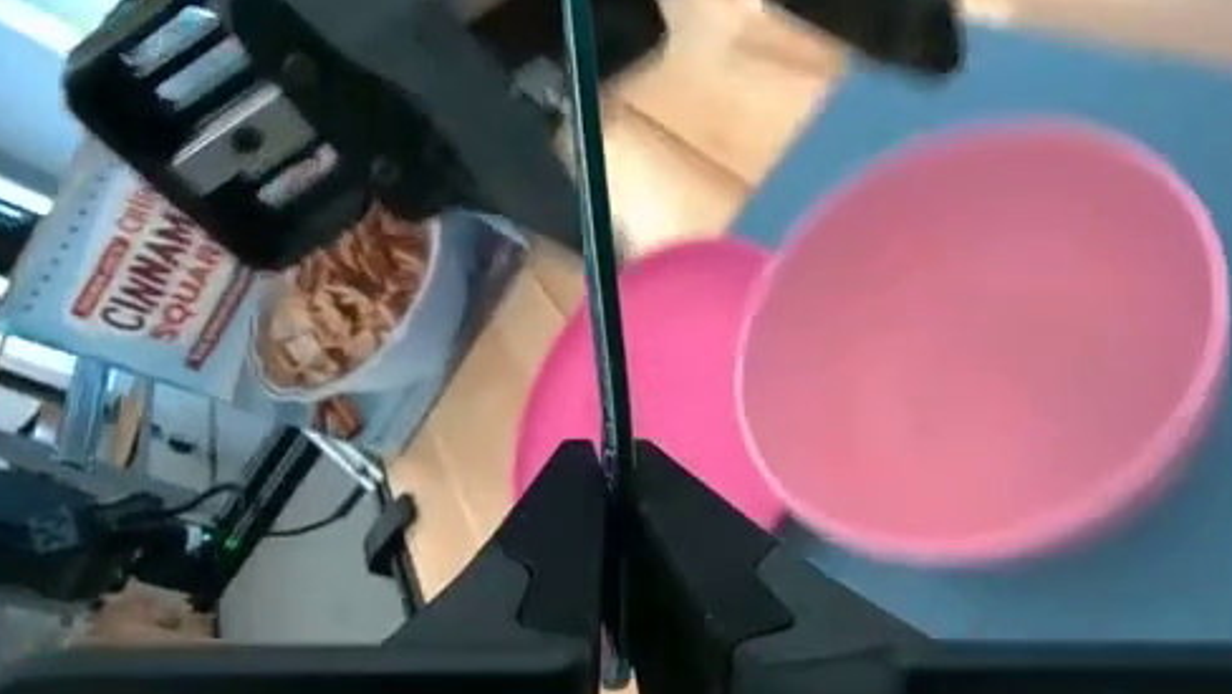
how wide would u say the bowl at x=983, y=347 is About 14.7 centimeters across.
